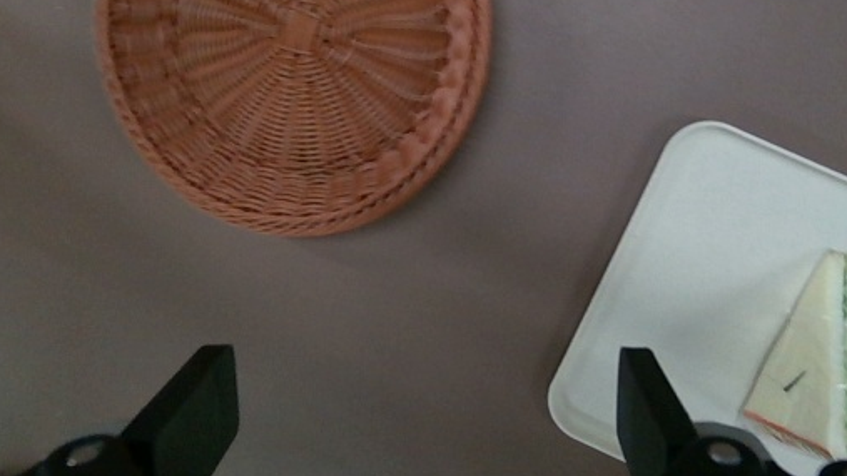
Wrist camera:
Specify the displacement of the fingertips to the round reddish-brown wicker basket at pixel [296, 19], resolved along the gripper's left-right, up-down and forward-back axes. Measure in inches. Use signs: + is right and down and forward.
(-4.9, -3.7, 13.6)
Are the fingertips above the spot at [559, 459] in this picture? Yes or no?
Yes.
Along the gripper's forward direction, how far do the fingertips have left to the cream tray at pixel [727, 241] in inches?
11.8
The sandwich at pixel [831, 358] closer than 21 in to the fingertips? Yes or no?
Yes.
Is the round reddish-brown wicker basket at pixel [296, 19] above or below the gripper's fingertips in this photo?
Above.
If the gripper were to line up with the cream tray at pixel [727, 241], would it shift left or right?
right
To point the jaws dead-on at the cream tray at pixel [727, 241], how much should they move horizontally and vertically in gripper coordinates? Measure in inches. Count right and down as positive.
(7.6, 2.6)
